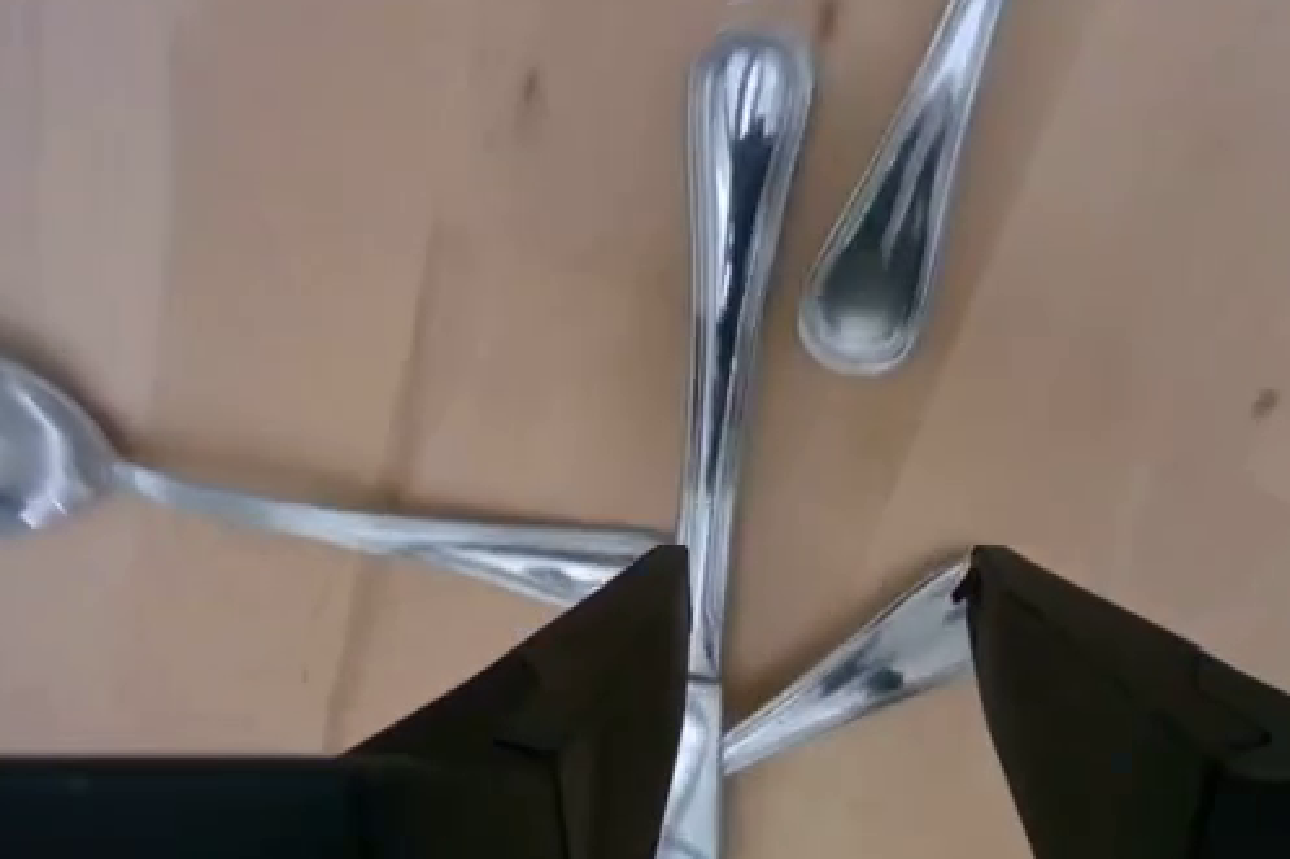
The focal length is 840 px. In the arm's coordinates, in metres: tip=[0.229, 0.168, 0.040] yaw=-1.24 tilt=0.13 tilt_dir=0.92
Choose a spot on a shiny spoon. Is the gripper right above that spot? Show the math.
Shiny spoon: at (754, 76)
Going straight down, the gripper lands at: (838, 479)
Gap right in the image ~ -0.015 m
Gap up in the image ~ 0.068 m
Image right, in the arm's axes = (cos(yaw), sin(yaw)) = (cos(-1.24), sin(-1.24)) = (0.325, -0.946)
Image up, in the arm's axes = (-sin(yaw), cos(yaw)) = (0.946, 0.325)
Move = gap right * image right + gap up * image up = -0.015 * (0.325, -0.946) + 0.068 * (0.946, 0.325) = (0.059, 0.036) m
Target = tip + move = (0.229, 0.168) + (0.059, 0.036) = (0.288, 0.204) m
Length of the move = sqrt(0.059**2 + 0.036**2) = 0.069 m
Lined up (within 0.02 m)? 0.069 >= 0.02, so no
